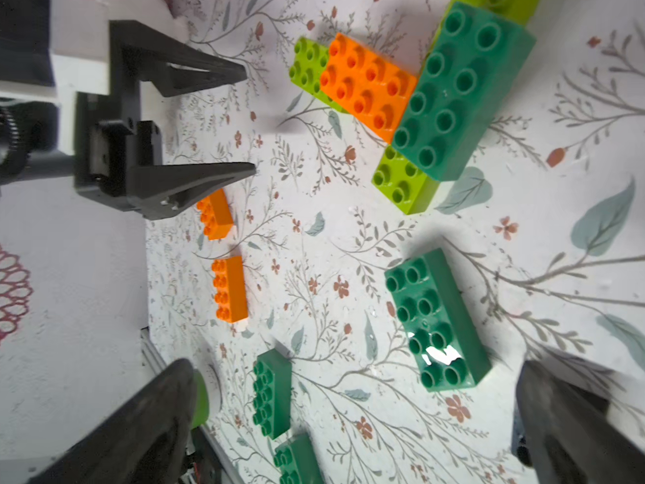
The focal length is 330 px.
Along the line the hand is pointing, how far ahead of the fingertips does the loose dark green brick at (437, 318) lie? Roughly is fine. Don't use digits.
Six centimetres

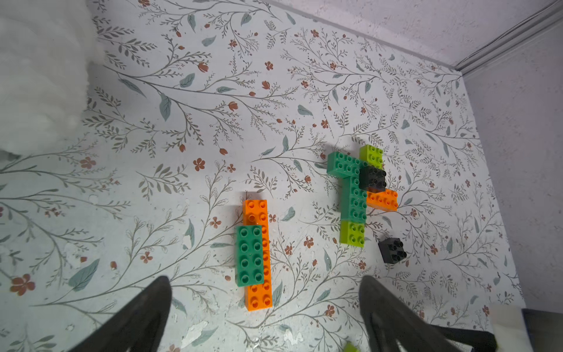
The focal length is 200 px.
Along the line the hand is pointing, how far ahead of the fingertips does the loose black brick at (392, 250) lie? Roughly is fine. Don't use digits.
Eighteen centimetres

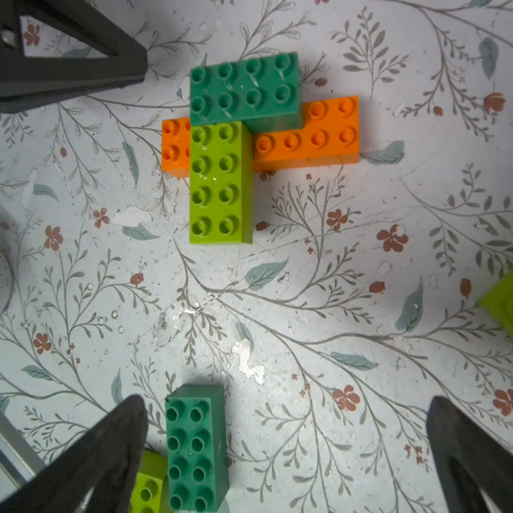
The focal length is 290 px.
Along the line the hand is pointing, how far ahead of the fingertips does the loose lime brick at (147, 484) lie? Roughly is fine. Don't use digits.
Four centimetres

